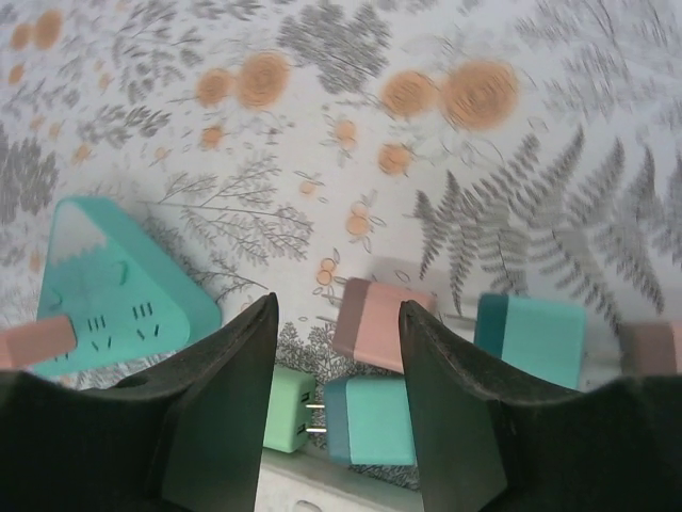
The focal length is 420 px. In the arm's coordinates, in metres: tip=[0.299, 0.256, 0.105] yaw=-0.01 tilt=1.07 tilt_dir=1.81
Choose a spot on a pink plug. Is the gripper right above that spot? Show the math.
Pink plug: pixel (384, 318)
Where the gripper would land: (392, 310)
Error right in the picture: about -0.005 m
Error up in the picture: about -0.004 m
Picture right, in the arm's axes = (cos(yaw), sin(yaw)) = (cos(-0.01), sin(-0.01)) = (1.000, -0.010)
Picture up, in the arm's axes = (-sin(yaw), cos(yaw)) = (0.010, 1.000)
Move = error right * picture right + error up * picture up = -0.005 * (1.000, -0.010) + (-0.004) * (0.010, 1.000) = (-0.005, -0.004) m
Target = tip + move = (0.299, 0.256) + (-0.005, -0.004) = (0.294, 0.252) m
Distance to move = sqrt((-0.005)^2 + (-0.004)^2) = 0.006 m
Lined up (within 0.02 m)? 0.006 < 0.02, so yes
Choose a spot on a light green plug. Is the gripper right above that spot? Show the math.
Light green plug: pixel (289, 410)
Where the gripper would land: (392, 310)
Error right in the picture: about -0.059 m
Error up in the picture: about -0.054 m
Picture right, in the arm's axes = (cos(yaw), sin(yaw)) = (cos(-0.01), sin(-0.01)) = (1.000, -0.010)
Picture up, in the arm's axes = (-sin(yaw), cos(yaw)) = (0.010, 1.000)
Move = error right * picture right + error up * picture up = -0.059 * (1.000, -0.010) + (-0.054) * (0.010, 1.000) = (-0.060, -0.053) m
Target = tip + move = (0.299, 0.256) + (-0.060, -0.053) = (0.239, 0.203) m
Distance to move = sqrt((-0.060)^2 + (-0.053)^2) = 0.080 m
Lined up (within 0.02 m)? 0.080 >= 0.02, so no
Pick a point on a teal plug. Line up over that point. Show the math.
Teal plug: pixel (378, 419)
Where the gripper would land: (392, 310)
Error right in the picture: about -0.008 m
Error up in the picture: about -0.053 m
Picture right, in the arm's axes = (cos(yaw), sin(yaw)) = (cos(-0.01), sin(-0.01)) = (1.000, -0.010)
Picture up, in the arm's axes = (-sin(yaw), cos(yaw)) = (0.010, 1.000)
Move = error right * picture right + error up * picture up = -0.008 * (1.000, -0.010) + (-0.053) * (0.010, 1.000) = (-0.009, -0.053) m
Target = tip + move = (0.299, 0.256) + (-0.009, -0.053) = (0.290, 0.203) m
Distance to move = sqrt((-0.009)^2 + (-0.053)^2) = 0.054 m
Already lined up (within 0.02 m)? 0.054 >= 0.02, so no
